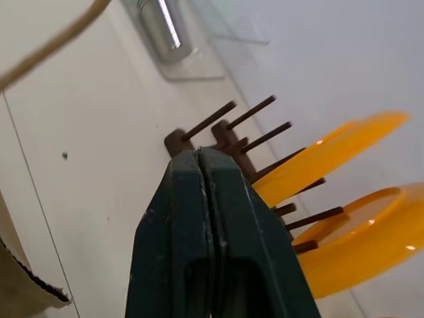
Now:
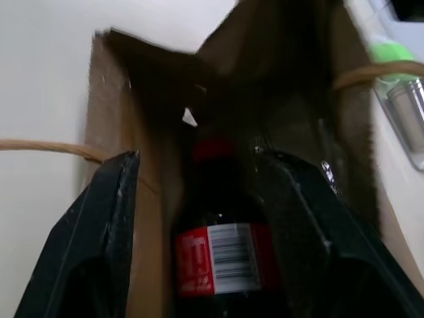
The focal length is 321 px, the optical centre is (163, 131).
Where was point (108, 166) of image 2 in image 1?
on the gripper
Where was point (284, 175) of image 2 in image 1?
on the gripper
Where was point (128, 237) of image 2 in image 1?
on the gripper
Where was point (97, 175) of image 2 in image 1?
on the gripper
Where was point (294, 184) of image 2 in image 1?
on the gripper
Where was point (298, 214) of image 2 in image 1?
on the gripper
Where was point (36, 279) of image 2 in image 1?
on the gripper
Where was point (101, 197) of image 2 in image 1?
on the gripper
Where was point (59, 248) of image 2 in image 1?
on the gripper
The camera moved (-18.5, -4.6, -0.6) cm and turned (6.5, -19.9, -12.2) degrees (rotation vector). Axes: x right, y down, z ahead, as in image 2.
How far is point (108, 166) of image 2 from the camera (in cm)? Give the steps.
Match in image 1: it moves with the camera, so can't triangulate
Estimated depth ≈ 8.4 cm
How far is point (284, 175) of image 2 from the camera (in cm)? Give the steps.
Match in image 1: it moves with the camera, so can't triangulate
Estimated depth ≈ 7.8 cm
